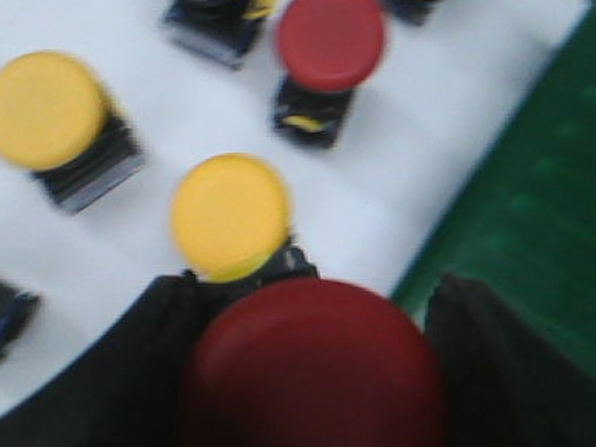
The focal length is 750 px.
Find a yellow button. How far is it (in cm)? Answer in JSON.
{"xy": [228, 213], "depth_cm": 23.2}
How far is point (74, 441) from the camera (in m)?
0.073
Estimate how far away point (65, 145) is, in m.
0.235
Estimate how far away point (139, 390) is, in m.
0.091
